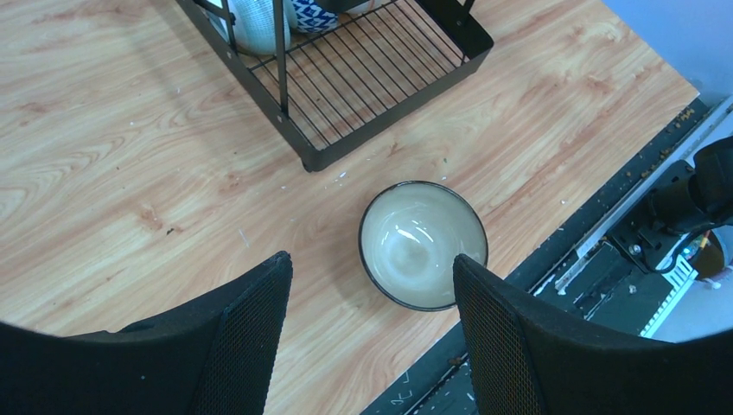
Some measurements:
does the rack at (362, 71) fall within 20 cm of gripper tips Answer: Nope.
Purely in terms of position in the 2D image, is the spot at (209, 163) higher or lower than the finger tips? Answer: Higher.
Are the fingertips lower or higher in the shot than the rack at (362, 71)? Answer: Lower.
